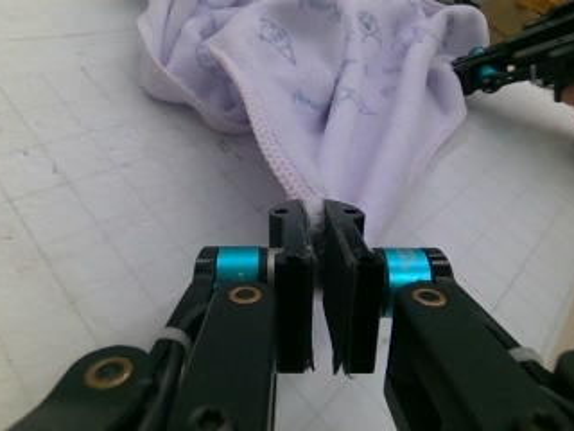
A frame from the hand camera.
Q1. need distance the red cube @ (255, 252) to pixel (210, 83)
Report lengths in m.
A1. red cube not visible

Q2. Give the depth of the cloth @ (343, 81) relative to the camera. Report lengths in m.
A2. about 0.200 m

